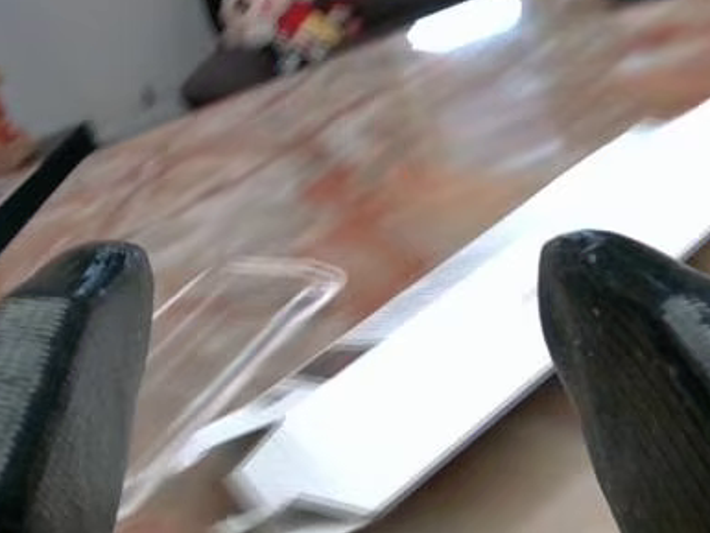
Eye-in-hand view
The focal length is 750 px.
### Does the spot at pixel [98, 255] lie farther from the camera than the spot at pixel [570, 50]? Write 1 for yes and 0 for no.
0

### What's the camera depth reading for the spot at pixel [319, 150] (centimetres)?
Around 63.2 centimetres

### Order the spot at pixel [115, 235] and the spot at pixel [688, 207] by distance to the camera: which is closest?
The spot at pixel [688, 207]

### Would you say the spot at pixel [589, 408] sits under 13 centimetres away from the camera? Write 1 for yes and 0 for no.
1

### I want to know how far the spot at pixel [390, 436] is from the camera. (in centimetres)
Around 26.4 centimetres

### Say how far the spot at pixel [98, 255] is from the spot at pixel [115, 235]. (in centimetres)
Around 58.5 centimetres

